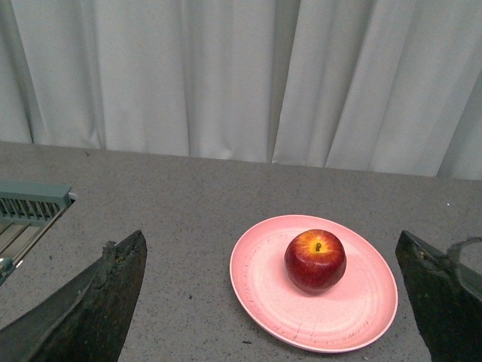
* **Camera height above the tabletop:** 35cm.
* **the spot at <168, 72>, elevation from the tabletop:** 20cm.
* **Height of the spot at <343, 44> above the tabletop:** 27cm.
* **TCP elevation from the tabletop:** 28cm.
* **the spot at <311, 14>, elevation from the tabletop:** 32cm.
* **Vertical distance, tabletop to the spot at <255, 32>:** 28cm.
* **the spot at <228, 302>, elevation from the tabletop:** 0cm.
